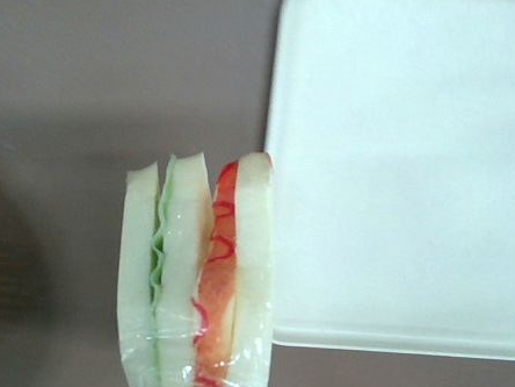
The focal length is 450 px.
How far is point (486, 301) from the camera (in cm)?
36.6
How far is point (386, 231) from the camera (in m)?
0.340
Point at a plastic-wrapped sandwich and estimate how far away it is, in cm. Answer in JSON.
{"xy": [196, 250], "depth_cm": 13.7}
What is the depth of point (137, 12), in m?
0.283
